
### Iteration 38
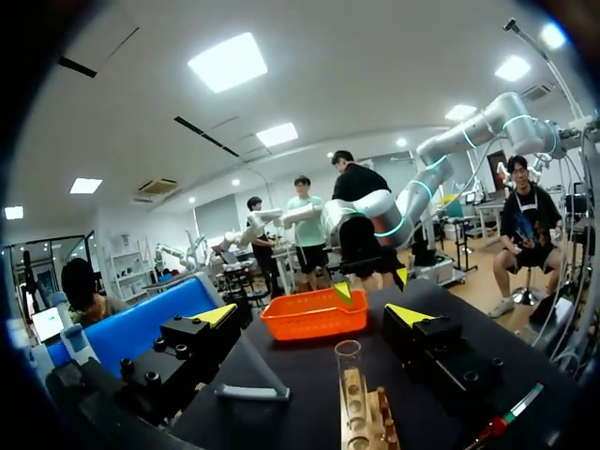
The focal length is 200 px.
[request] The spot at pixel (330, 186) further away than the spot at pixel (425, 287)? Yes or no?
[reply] yes
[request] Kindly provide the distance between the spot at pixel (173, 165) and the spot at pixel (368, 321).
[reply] 3.54 metres
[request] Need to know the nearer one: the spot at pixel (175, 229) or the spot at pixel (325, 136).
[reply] the spot at pixel (325, 136)

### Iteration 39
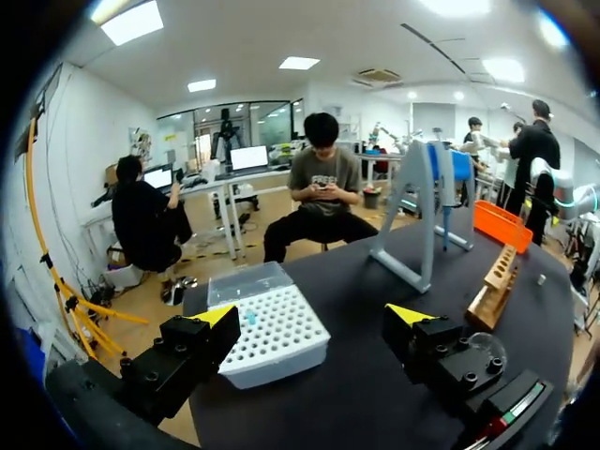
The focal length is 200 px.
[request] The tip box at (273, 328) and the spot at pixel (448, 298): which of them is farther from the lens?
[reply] the spot at pixel (448, 298)
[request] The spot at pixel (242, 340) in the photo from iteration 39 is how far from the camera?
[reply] 0.19 metres
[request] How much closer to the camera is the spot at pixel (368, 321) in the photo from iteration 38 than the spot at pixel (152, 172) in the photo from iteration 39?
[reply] 0.81 metres

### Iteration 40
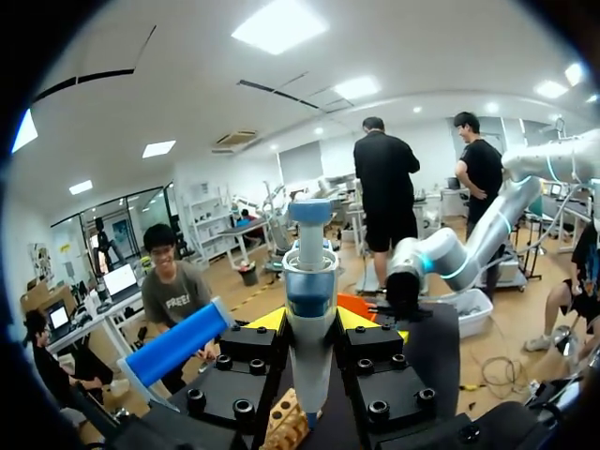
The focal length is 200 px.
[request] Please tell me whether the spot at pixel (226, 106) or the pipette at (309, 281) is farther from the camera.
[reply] the spot at pixel (226, 106)
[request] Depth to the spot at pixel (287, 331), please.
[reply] 0.10 metres
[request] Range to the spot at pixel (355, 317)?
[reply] 0.09 metres

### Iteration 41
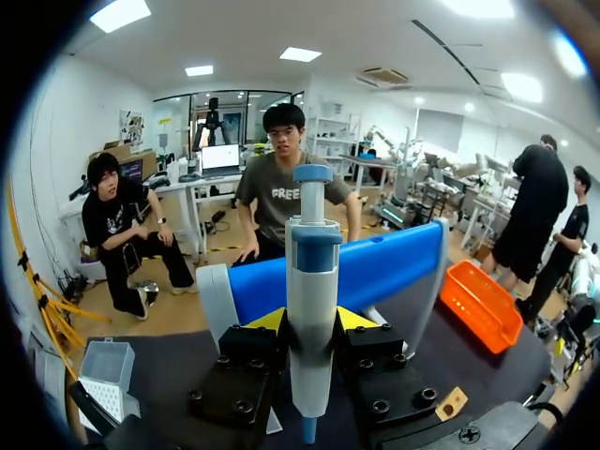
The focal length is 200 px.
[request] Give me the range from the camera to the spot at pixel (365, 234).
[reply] 2.37 metres
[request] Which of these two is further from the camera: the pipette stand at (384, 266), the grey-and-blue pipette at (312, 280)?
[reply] the pipette stand
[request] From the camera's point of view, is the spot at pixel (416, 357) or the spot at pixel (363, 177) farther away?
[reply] the spot at pixel (363, 177)
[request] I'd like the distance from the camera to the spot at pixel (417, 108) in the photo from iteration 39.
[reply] 4.63 metres
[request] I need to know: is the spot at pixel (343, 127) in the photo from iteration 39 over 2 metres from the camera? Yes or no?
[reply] yes
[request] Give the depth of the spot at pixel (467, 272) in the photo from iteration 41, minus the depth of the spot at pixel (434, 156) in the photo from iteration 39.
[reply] 0.18 metres
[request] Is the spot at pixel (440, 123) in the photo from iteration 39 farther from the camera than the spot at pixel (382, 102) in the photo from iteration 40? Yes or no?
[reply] yes
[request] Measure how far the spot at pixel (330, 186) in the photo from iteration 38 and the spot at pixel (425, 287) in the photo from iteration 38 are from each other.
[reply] 4.87 metres
